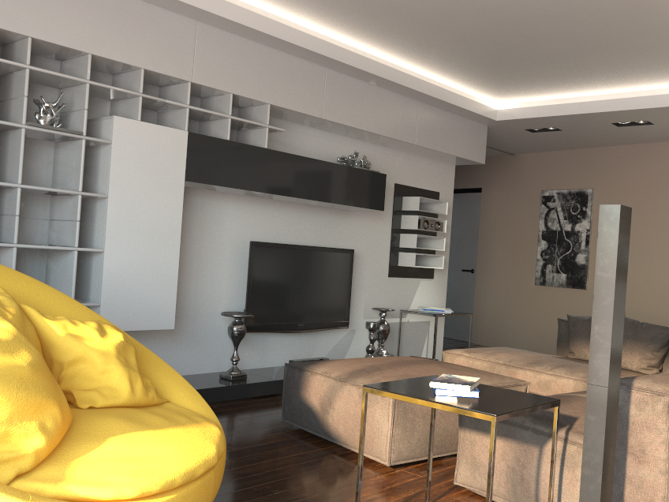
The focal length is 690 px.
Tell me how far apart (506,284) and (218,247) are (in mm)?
4530

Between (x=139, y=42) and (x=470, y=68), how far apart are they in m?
2.65

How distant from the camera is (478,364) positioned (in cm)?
487

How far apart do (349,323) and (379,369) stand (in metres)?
2.25

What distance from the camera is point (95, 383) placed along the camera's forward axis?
102 inches

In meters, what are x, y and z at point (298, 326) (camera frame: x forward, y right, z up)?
(5.73, -0.28, -0.61)

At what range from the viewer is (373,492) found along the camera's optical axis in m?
3.09

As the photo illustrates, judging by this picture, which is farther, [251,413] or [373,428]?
[251,413]

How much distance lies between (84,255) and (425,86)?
10.2 ft

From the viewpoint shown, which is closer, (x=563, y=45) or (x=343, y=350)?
(x=563, y=45)

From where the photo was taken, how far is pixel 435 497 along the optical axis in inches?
120

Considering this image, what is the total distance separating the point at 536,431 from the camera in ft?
9.16

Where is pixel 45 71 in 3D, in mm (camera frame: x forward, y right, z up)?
(4075, -1553, 976)

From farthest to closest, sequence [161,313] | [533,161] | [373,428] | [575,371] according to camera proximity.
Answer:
[533,161]
[161,313]
[575,371]
[373,428]

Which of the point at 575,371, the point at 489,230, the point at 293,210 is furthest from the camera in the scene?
the point at 489,230

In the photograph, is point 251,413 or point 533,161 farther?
point 533,161

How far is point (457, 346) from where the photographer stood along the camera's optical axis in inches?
340

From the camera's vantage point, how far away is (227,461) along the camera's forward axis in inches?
138

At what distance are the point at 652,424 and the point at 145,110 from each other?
150 inches

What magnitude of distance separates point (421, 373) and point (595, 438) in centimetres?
173

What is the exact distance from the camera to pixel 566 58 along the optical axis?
204 inches

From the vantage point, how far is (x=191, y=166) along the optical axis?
15.5 ft

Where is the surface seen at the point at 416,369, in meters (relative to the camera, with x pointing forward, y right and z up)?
(3.89, 0.46, -0.67)
